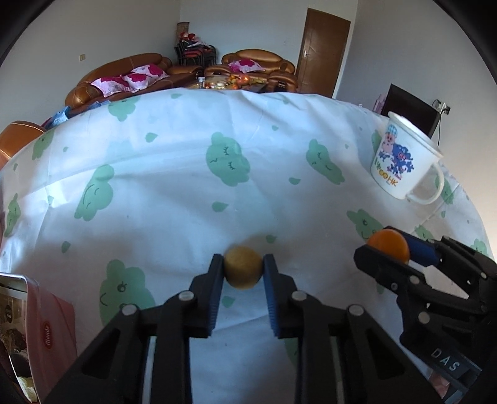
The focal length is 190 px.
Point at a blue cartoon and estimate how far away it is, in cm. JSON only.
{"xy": [400, 163], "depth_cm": 16.9}
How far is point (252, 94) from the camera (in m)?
0.213
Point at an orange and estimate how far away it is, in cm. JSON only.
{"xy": [388, 247], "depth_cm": 10.0}
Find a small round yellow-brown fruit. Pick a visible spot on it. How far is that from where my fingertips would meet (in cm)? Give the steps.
Where the fingertips would meet: pixel (242, 262), depth ~ 13.1 cm
Small round yellow-brown fruit: pixel (242, 271), depth ~ 10.6 cm
Forward = object depth - fingertip depth = 10.6 - 13.1 = -2.5 cm
Right of the fingertips ~ 0.0 cm
Down from the fingertips ~ -0.1 cm
Straight-line distance = sqrt(forward**2 + right**2 + down**2) = sqrt((-2.5)**2 + 0.0**2 + (-0.1)**2) = 2.5 cm
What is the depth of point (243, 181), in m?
0.180
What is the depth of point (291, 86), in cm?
244.4
